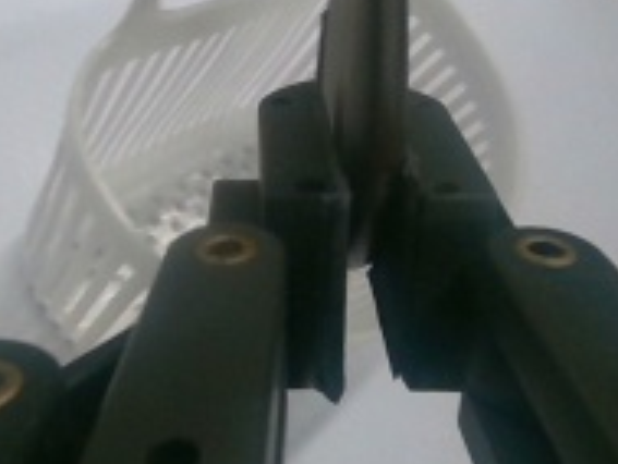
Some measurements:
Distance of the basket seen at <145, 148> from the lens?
approx. 24.3 centimeters
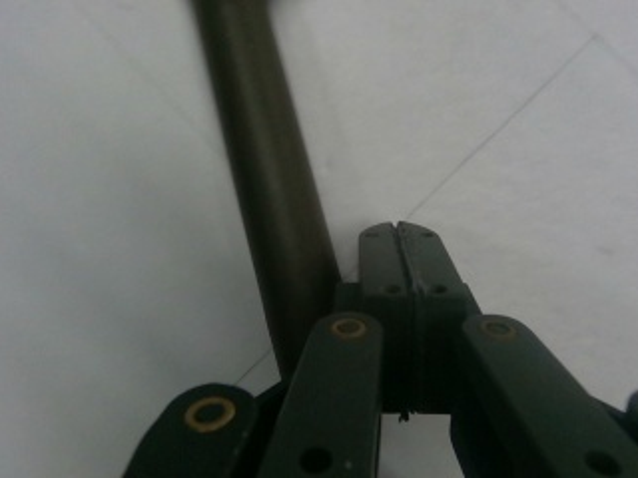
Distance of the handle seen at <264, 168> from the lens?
approx. 9.0 centimeters
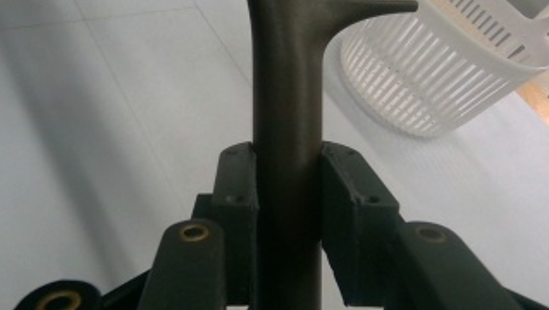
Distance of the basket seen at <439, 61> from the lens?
approx. 25.9 centimeters
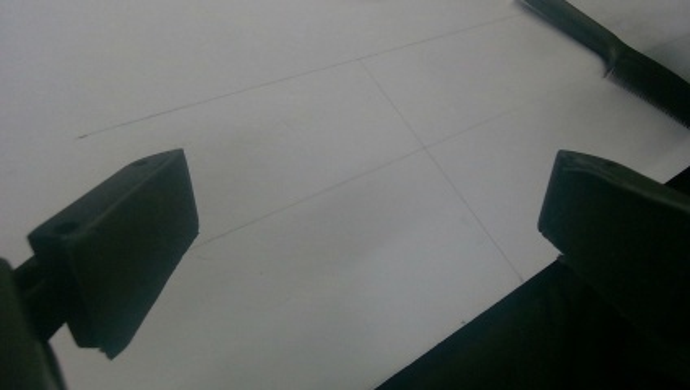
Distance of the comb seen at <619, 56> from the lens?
approx. 33.2 centimeters
